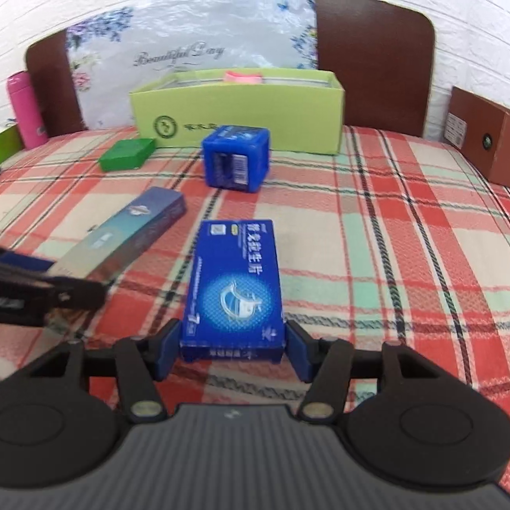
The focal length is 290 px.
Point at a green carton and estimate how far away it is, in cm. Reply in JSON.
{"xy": [299, 105], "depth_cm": 30.2}
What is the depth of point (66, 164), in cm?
39.4
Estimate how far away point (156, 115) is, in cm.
35.0
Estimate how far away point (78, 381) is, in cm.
6.4
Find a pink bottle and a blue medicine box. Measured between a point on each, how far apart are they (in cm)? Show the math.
Pink bottle: at (20, 89), depth ≈ 43.2 cm
Blue medicine box: at (234, 307), depth ≈ 14.4 cm
Gap across the image ≈ 60.6 cm
Depth gap = 43.2 − 14.4 = 28.8 cm
Straight-line distance = √(gap across the image² + depth gap²) = √(60.6² + 28.8²) = 67.1 cm
